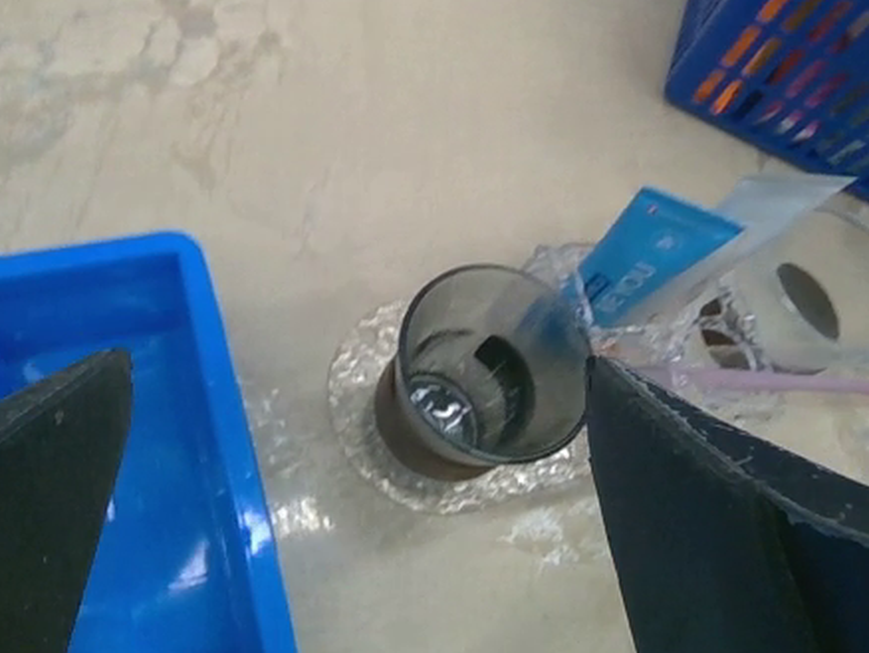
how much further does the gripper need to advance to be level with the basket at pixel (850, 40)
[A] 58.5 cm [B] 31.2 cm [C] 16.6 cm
[B]
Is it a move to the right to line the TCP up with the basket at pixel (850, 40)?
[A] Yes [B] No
[A]
